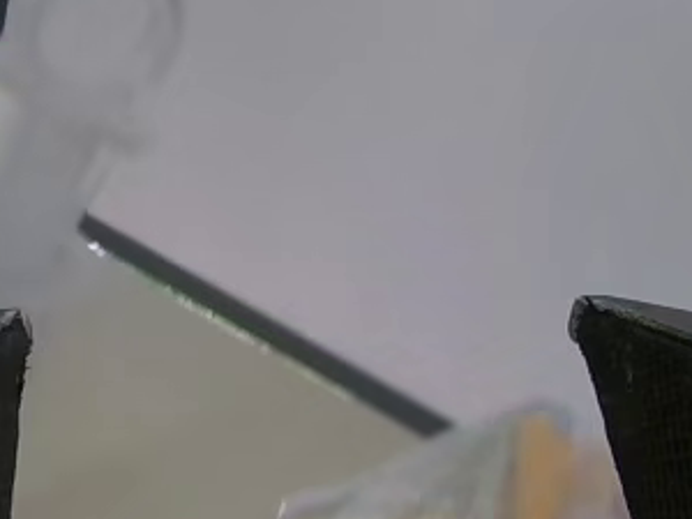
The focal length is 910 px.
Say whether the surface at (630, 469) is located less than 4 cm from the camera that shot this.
No
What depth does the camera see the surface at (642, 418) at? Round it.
The depth is 9 cm.
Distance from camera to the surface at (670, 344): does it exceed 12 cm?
No
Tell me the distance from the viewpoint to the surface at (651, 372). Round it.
About 9 cm.
